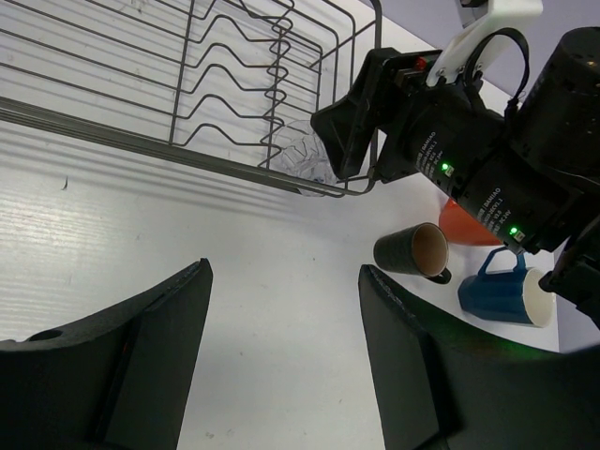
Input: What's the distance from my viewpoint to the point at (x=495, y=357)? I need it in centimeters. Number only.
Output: 5.8
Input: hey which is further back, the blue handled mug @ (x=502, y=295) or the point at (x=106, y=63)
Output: blue handled mug @ (x=502, y=295)
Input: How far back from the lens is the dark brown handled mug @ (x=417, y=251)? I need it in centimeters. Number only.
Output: 49.1
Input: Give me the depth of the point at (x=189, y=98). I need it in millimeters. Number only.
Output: 407
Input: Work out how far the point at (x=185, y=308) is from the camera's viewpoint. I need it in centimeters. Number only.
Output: 11.8
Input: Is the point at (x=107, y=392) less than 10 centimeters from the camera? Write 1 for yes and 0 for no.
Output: 1
